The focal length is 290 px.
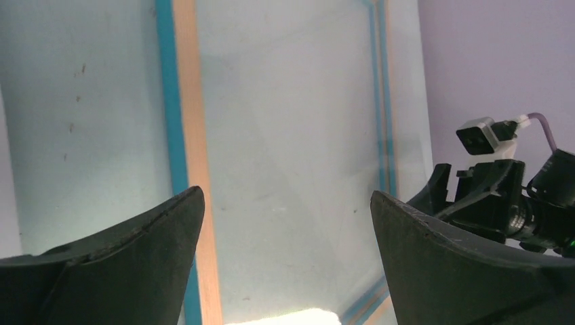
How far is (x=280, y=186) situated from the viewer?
0.860 ft

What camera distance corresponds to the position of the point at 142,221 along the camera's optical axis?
0.319ft

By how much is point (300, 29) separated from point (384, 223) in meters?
0.229

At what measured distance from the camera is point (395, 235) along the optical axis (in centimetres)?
11.3

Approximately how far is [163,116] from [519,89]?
66.1 cm

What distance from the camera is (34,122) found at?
0.440 feet

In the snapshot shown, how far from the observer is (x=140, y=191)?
170 mm

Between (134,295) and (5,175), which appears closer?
(134,295)

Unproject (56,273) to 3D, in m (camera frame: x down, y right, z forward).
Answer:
(0.021, -0.045, 0.056)

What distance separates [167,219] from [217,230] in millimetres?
109

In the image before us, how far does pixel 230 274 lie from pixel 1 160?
0.150 metres

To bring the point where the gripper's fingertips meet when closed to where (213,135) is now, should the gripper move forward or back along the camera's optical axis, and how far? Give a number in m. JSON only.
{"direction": "forward", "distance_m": 0.060}

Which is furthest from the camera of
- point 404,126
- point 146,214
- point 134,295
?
point 404,126

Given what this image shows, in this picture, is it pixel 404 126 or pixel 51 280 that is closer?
pixel 51 280

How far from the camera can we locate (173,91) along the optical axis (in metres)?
0.175

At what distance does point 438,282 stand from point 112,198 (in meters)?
0.160

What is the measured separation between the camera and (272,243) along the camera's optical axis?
0.253 m

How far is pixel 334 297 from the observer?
12.88 inches

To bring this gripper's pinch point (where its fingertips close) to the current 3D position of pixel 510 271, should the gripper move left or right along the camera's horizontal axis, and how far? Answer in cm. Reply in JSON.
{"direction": "right", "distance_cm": 4.4}

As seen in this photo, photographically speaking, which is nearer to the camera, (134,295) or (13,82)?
(134,295)

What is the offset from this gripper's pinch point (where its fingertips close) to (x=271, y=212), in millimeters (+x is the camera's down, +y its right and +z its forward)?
(25, -14, 104)

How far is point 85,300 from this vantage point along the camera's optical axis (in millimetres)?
64

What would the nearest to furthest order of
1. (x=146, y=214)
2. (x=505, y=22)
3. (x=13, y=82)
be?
(x=146, y=214) → (x=13, y=82) → (x=505, y=22)

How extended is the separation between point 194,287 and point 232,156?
0.094 meters

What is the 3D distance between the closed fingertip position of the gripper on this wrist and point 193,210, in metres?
0.045

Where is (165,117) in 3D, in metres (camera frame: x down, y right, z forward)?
(-0.029, -0.078, 0.182)

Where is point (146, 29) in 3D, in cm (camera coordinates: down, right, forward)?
(-8.1, -8.6, 17.4)
